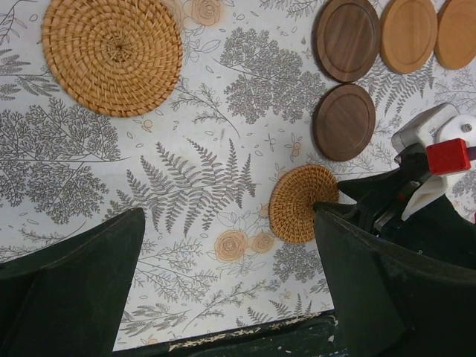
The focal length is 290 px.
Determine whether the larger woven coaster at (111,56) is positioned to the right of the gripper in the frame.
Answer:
no
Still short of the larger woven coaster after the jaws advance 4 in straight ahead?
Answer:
yes
